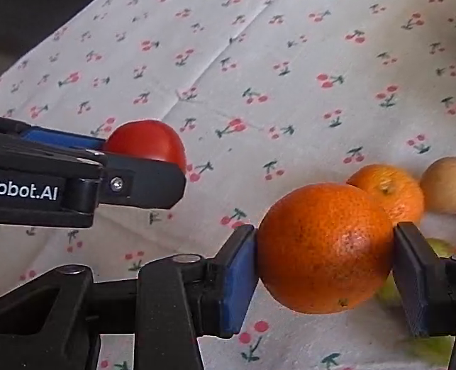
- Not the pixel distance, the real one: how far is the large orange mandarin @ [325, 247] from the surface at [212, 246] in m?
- Best guess: 0.140m.
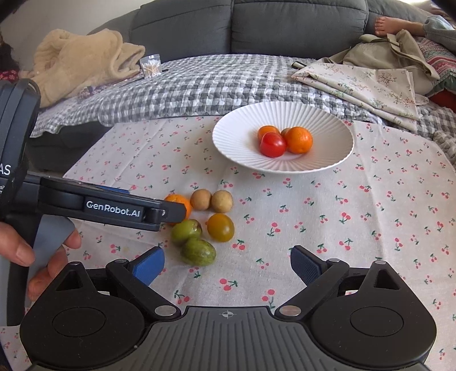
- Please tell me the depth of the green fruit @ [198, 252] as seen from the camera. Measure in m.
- It's roughly 0.199m from the lens.
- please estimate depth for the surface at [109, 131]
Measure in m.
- I'd estimate 0.505m.
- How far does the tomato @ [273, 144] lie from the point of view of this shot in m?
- Around 0.297m.
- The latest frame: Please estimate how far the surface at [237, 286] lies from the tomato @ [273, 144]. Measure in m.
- Somewhere around 0.200m.
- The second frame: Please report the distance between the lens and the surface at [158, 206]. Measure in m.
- Depth: 0.156m.
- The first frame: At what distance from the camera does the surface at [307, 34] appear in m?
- About 0.360m from the camera.
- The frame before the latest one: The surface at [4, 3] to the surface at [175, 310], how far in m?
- Roughly 1.016m in a straight line.
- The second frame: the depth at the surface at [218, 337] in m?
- It's roughly 0.047m from the lens.
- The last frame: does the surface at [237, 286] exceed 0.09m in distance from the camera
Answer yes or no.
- yes
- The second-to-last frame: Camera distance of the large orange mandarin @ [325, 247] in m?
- Close to 0.125m.
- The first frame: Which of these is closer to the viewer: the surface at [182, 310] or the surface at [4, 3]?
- Pretty sure it's the surface at [182, 310].
